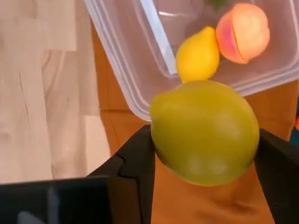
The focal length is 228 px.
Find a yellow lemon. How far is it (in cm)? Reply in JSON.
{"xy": [205, 132], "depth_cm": 8.1}
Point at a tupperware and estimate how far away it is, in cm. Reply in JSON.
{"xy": [290, 60], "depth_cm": 20.3}
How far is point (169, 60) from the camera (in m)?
0.258
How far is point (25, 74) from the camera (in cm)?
27.4
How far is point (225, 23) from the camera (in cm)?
21.3
